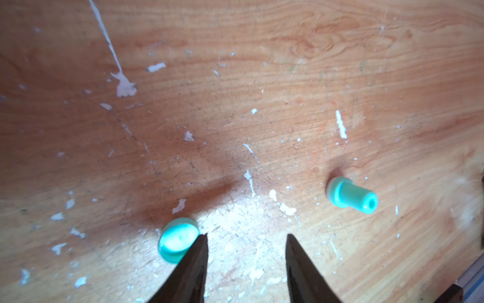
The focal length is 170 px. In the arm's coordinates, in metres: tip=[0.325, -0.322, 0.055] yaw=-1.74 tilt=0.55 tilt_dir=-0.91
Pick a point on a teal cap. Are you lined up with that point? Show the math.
Teal cap: pixel (180, 232)
Spot straight below the gripper: (226, 215)
Offset right in the picture ≈ -0.033 m
Offset up in the picture ≈ -0.004 m
Picture right, in the arm's axes = (cos(yaw), sin(yaw)) = (cos(-1.74), sin(-1.74)) = (-0.168, -0.986)
Picture up, in the arm's axes = (-sin(yaw), cos(yaw)) = (0.986, -0.168)
Move = offset right * picture right + offset up * picture up = -0.033 * (-0.168, -0.986) + (-0.004) * (0.986, -0.168) = (0.002, 0.033) m
New position = tip + move = (0.325, -0.322) + (0.002, 0.033) = (0.327, -0.289) m
Distance to move = sqrt(0.002^2 + 0.033^2) = 0.033 m
Lined up (within 0.02 m)? 0.033 >= 0.02, so no
